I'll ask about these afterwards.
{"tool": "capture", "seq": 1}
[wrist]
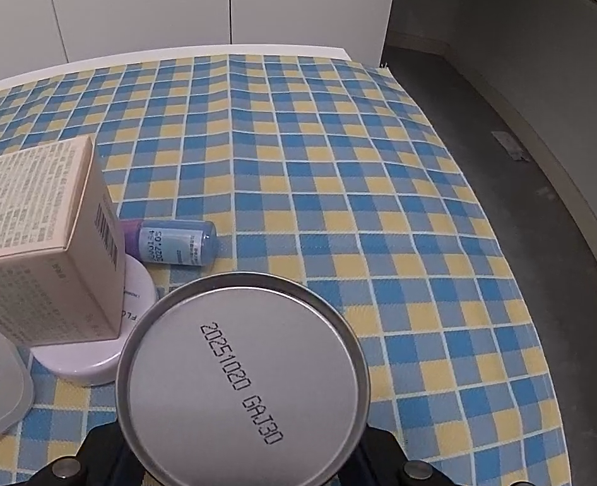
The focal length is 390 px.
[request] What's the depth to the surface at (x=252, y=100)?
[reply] about 229 mm
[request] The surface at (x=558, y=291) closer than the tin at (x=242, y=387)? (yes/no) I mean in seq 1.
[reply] no
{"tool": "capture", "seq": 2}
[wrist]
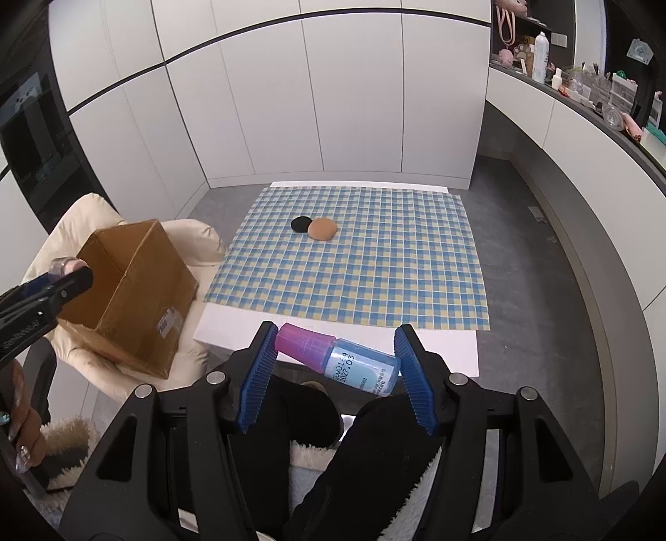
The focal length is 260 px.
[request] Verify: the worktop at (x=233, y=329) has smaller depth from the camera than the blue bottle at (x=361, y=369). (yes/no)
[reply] no
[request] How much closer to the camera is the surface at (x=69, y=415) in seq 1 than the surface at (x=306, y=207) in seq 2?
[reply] 570 mm
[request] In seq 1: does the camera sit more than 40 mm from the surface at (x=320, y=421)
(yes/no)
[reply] yes
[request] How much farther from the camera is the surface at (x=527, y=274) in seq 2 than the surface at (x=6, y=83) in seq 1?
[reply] 713 mm
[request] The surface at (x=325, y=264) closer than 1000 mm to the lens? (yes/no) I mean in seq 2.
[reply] yes
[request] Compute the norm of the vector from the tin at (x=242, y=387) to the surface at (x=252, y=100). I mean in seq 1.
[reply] about 193 mm
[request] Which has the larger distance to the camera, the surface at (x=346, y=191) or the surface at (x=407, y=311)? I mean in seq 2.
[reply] the surface at (x=346, y=191)
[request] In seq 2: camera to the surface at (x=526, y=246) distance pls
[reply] about 1064 mm
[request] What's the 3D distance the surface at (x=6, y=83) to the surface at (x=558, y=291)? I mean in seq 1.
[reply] about 1049 mm
